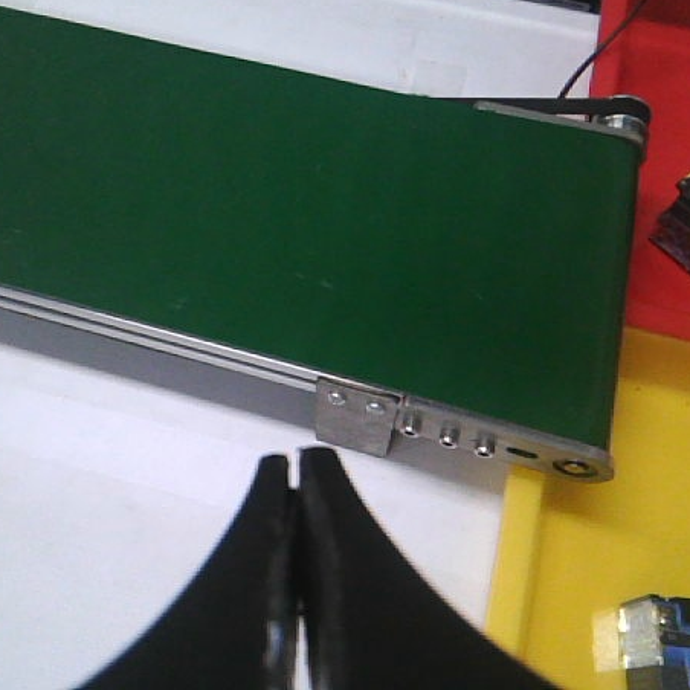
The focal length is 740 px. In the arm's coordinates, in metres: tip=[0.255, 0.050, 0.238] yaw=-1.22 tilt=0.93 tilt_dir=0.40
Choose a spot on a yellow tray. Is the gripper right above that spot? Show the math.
Yellow tray: at (687, 522)
Where the gripper would land: (346, 683)
Error right in the image ~ 0.150 m
Error up in the image ~ 0.058 m
Image right, in the arm's axes = (cos(yaw), sin(yaw)) = (cos(-1.22), sin(-1.22)) = (0.344, -0.939)
Image up, in the arm's axes = (-sin(yaw), cos(yaw)) = (0.939, 0.344)
Move = error right * image right + error up * image up = 0.150 * (0.344, -0.939) + 0.058 * (0.939, 0.344) = (0.106, -0.121) m
Target = tip + move = (0.255, 0.050) + (0.106, -0.121) = (0.361, -0.071) m
Length of the move = sqrt(0.106**2 + (-0.121)**2) = 0.161 m
Lined up (within 0.02 m)? 0.161 >= 0.02, so no
